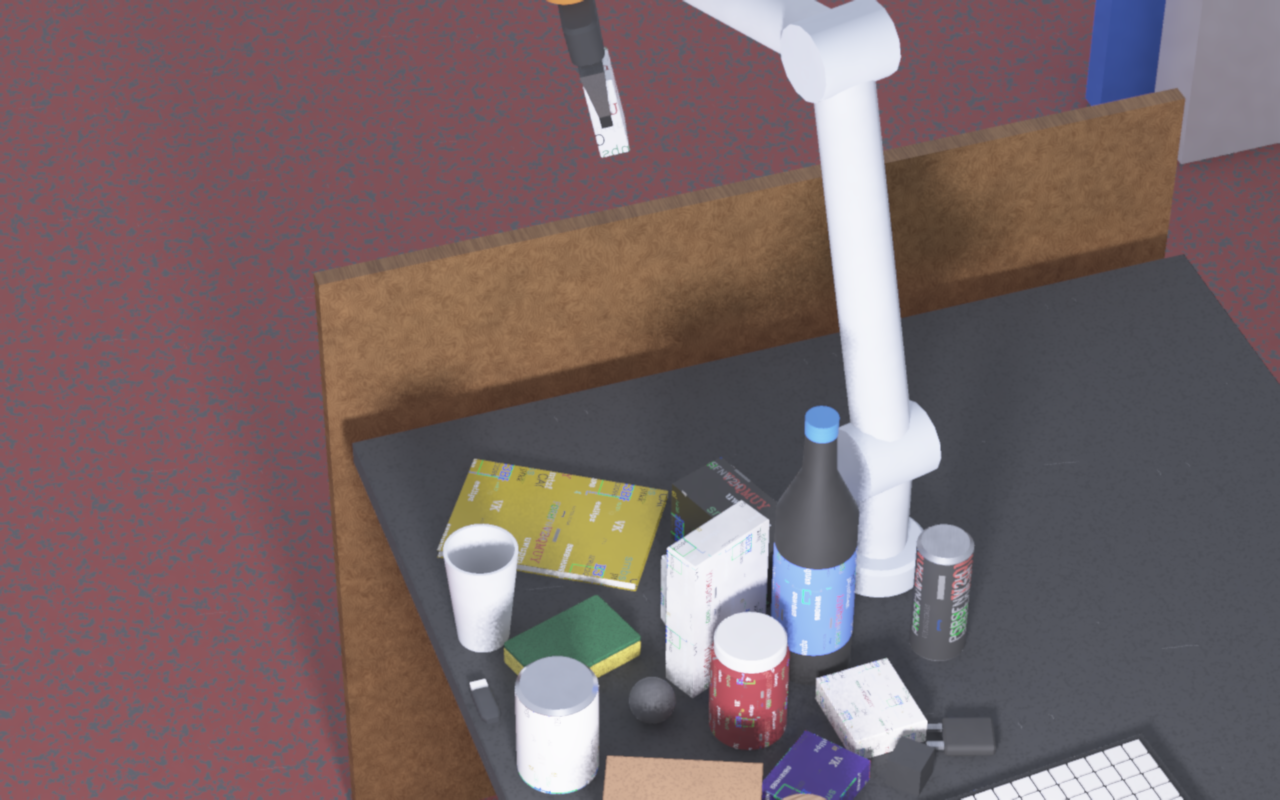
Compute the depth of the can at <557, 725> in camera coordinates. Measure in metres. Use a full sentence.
From the look of it, the can at <557, 725> is 3.14 metres from the camera.
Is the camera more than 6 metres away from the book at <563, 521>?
No.
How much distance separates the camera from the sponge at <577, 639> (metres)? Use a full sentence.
Measured from the camera, the sponge at <577, 639> is 3.32 metres away.
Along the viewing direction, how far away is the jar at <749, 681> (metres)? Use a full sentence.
The z-distance from the camera to the jar at <749, 681> is 3.18 metres.
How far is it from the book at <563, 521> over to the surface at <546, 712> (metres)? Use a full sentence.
The 3D distance between the book at <563, 521> and the surface at <546, 712> comes to 0.36 metres.
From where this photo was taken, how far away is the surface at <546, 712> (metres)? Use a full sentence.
Relative to the camera, the surface at <546, 712> sits at a depth of 3.13 metres.
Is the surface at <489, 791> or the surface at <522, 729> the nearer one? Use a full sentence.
From the camera's viewpoint, the closer of the surface at <489, 791> and the surface at <522, 729> is the surface at <522, 729>.
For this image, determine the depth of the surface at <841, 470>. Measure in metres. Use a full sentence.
The estimated depth of the surface at <841, 470> from the camera is 3.33 metres.
